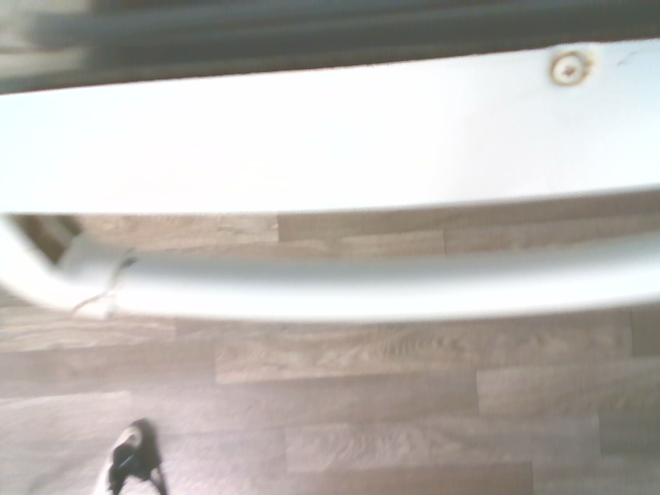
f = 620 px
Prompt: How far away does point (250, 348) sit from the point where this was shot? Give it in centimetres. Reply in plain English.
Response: Seen from the camera, point (250, 348) lies at a depth of 94.1 cm.

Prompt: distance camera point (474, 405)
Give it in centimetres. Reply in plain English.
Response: The distance between the lens and point (474, 405) is 93.2 cm.

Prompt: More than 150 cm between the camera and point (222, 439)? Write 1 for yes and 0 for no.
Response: 0

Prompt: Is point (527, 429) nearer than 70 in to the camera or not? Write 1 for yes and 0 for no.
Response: 1

